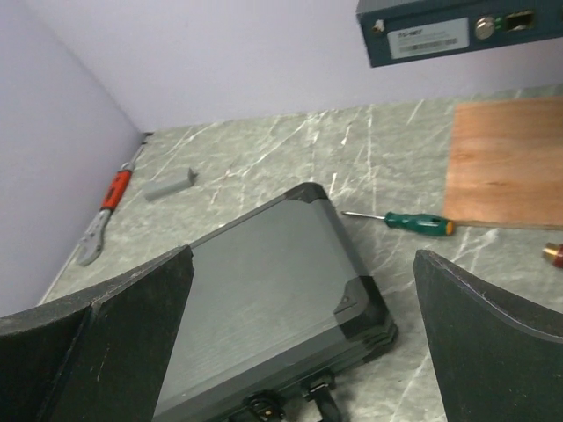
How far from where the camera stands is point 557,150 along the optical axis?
0.463m

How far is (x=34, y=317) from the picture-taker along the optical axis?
85 mm

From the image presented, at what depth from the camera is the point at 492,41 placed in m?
0.233

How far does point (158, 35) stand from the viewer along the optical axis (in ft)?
2.354

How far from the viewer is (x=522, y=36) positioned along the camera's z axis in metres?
0.225

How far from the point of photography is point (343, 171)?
61.4cm

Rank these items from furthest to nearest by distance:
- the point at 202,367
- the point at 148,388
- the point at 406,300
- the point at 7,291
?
the point at 7,291
the point at 406,300
the point at 202,367
the point at 148,388

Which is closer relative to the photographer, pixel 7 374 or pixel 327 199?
pixel 7 374

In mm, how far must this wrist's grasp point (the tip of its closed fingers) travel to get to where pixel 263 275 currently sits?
288

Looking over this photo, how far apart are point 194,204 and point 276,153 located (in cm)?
17.7

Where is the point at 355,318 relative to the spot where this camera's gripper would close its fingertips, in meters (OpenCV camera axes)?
(0.063, 0.084, 0.207)

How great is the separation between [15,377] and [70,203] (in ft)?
2.843

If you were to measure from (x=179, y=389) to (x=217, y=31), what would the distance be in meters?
0.560

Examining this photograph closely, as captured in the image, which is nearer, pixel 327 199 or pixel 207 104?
pixel 327 199

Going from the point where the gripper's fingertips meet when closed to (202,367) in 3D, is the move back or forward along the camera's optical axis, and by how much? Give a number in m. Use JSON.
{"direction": "forward", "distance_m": 0.246}

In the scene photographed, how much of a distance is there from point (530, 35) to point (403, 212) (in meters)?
0.320

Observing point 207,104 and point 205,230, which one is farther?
point 207,104

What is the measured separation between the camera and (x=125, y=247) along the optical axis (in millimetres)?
726

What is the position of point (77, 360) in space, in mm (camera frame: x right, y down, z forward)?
(-43, 32, 84)

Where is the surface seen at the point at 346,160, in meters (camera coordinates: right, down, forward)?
(0.108, -0.084, 0.626)

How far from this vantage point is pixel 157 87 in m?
0.835

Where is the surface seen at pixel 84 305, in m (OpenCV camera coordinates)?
(-0.045, 0.022, 0.092)

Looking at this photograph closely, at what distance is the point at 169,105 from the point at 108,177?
8.69 inches

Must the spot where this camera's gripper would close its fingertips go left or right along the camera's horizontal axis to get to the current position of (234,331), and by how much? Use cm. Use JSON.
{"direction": "left", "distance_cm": 5.6}

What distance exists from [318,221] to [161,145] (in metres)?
0.573

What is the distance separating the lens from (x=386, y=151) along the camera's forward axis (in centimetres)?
60.2

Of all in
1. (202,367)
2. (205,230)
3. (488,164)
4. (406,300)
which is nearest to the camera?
(202,367)
